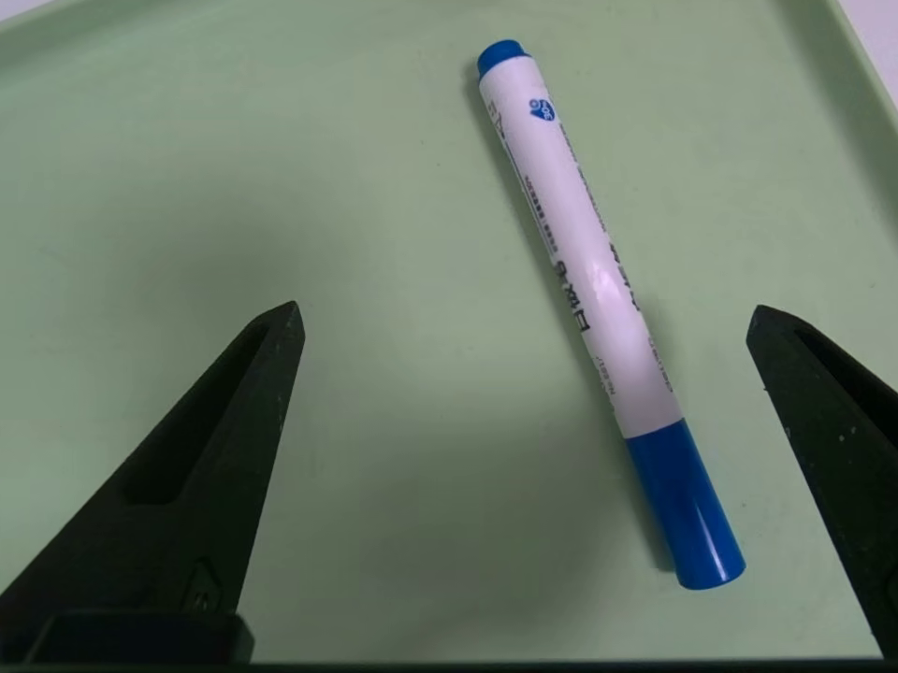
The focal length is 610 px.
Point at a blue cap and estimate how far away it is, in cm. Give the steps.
Position in the image: (685, 505)
Endpoints: (657, 430), (717, 585)
Size in pixels = √((717 − 657)² + (585 − 430)²) = 166 px
True size ≈ 3.8 cm
Depth = focal length × true size / size in pixels = 610 × 3.8 / 166 = 14.0 cm
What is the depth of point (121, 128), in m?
0.173
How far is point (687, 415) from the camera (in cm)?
15.8
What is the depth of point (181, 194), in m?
0.170
